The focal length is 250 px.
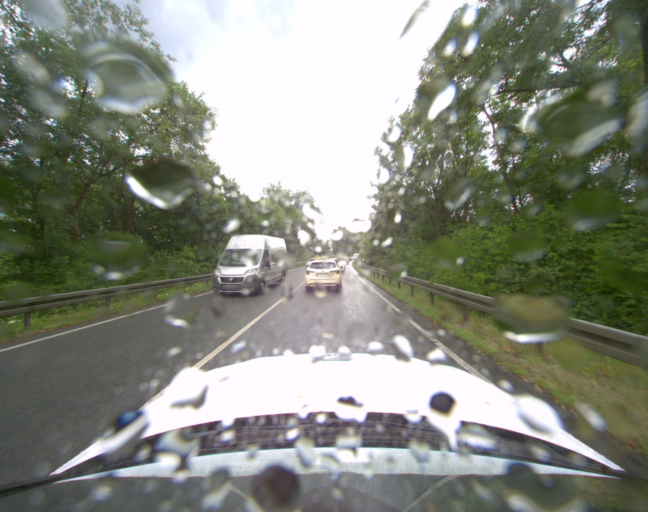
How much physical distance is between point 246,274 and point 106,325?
17.8ft

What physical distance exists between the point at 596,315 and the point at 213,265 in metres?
21.3

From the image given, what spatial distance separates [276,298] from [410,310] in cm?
489

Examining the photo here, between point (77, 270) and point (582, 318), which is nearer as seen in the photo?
point (582, 318)

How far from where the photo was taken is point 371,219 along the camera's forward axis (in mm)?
31922

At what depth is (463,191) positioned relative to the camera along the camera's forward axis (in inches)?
506

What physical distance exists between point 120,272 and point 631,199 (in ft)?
57.7

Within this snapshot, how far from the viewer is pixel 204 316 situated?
6.81 metres

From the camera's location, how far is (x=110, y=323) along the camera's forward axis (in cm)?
625

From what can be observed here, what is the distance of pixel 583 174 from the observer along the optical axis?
9.40 meters

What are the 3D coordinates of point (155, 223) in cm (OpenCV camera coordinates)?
(-1147, -217, 1758)

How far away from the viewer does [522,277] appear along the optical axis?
6035mm

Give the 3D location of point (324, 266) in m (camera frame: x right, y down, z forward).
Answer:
(0.04, 0.49, 11.97)

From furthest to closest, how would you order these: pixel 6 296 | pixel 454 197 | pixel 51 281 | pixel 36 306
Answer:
pixel 454 197 > pixel 51 281 > pixel 6 296 > pixel 36 306

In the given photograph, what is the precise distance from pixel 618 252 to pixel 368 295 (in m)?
6.85

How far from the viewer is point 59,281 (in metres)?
8.81

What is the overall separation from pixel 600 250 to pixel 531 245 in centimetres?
151

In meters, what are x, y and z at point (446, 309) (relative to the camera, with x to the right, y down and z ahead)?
(3.36, 1.45, 6.89)

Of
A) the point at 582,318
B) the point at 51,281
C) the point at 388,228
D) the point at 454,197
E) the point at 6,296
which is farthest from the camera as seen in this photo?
the point at 388,228

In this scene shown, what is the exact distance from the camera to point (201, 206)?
18.0 meters

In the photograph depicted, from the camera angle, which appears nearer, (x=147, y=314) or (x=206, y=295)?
(x=147, y=314)

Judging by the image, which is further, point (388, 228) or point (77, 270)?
point (388, 228)

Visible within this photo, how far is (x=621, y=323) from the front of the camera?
4.72 meters
